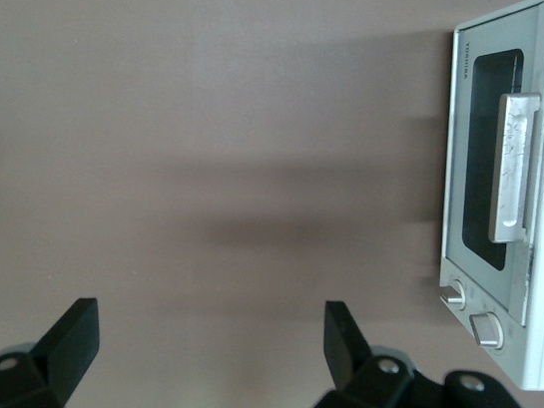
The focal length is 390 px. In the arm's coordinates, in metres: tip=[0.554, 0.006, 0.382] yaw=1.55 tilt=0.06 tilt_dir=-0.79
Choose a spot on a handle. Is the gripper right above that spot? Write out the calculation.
Handle: at (515, 165)
Going straight down, the gripper lands at: (247, 161)
Gap right in the picture ≈ 0.241 m
Gap up in the picture ≈ 0.022 m
Picture right, in the arm's axes = (cos(yaw), sin(yaw)) = (cos(1.55), sin(1.55)) = (0.021, 1.000)
Picture up, in the arm's axes = (-sin(yaw), cos(yaw)) = (-1.000, 0.021)
Move = gap right × picture right + gap up × picture up = 0.241 × (0.021, 1.000) + 0.022 × (-1.000, 0.021) = (-0.017, 0.241) m
Target = tip + move = (0.554, 0.006) + (-0.017, 0.241) = (0.537, 0.247) m
Distance to move = √((-0.017)² + 0.241²) = 0.242 m
Lined up (within 0.02 m)? 0.242 ≥ 0.02, so no
